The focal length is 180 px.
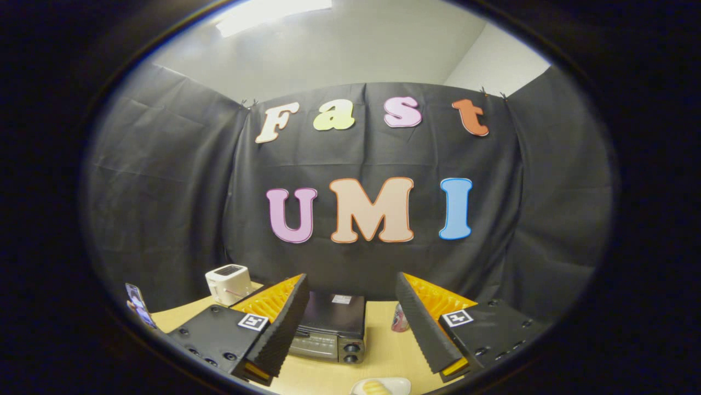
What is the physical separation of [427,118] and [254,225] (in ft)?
3.675

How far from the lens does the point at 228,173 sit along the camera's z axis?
92.1 cm

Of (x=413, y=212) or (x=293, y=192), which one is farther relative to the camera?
(x=293, y=192)

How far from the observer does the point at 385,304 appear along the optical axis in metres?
0.695

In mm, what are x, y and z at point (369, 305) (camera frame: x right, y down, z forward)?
(65, 525, 692)

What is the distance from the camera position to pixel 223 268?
643 millimetres

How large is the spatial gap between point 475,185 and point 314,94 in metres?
1.074

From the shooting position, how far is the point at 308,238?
82.1 centimetres

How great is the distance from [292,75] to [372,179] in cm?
112.8

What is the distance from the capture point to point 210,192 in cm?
80.3

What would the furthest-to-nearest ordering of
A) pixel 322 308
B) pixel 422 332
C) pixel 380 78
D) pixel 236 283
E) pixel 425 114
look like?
pixel 380 78
pixel 425 114
pixel 236 283
pixel 322 308
pixel 422 332

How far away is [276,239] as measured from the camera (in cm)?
87.0

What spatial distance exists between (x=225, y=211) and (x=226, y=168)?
31.0 centimetres

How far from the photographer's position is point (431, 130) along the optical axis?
725 millimetres

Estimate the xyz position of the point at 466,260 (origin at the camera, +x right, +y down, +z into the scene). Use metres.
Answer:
(0.520, 0.298, 0.678)

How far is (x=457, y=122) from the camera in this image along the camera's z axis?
2.272ft

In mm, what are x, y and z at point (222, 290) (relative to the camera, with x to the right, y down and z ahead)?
(-520, 385, 476)

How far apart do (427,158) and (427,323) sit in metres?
0.783

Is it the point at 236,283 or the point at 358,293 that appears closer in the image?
the point at 236,283

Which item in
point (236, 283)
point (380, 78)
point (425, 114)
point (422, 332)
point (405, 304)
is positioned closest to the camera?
point (422, 332)

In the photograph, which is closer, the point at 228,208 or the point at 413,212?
the point at 413,212

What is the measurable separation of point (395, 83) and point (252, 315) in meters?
1.147

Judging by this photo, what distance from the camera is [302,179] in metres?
0.839
